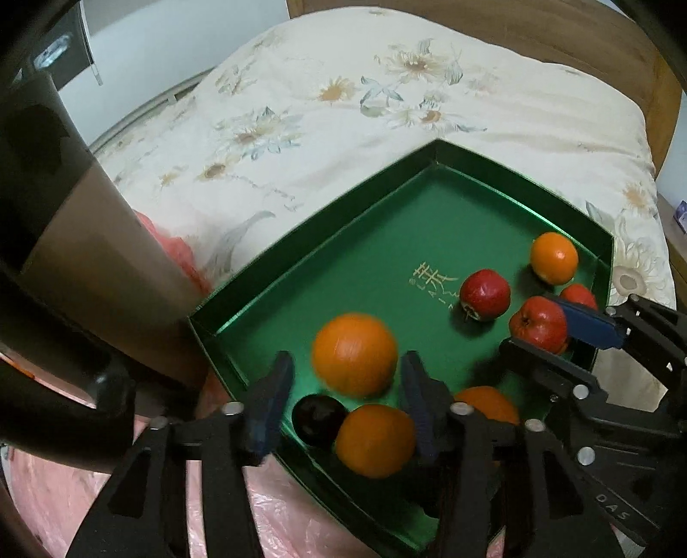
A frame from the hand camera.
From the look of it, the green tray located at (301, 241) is 0.20 m from the camera.
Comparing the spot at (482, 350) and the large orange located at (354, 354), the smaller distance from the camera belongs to the large orange located at (354, 354).
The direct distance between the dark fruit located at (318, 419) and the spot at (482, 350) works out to 0.11 m.
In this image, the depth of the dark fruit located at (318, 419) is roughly 0.12 m.
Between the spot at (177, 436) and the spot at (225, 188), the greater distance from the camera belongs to the spot at (225, 188).
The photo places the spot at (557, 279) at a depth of 0.14 m.
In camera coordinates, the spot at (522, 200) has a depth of 0.21 m.
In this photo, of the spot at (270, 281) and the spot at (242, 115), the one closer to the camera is the spot at (270, 281).
